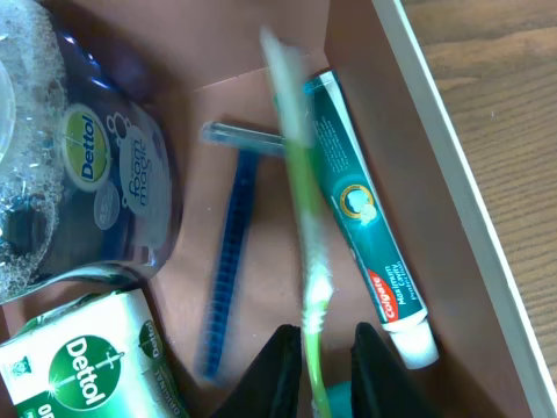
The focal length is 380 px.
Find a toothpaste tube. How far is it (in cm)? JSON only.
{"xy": [344, 179], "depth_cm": 17.4}
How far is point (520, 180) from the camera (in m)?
0.197
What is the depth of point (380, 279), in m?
0.166
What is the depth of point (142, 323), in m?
0.160
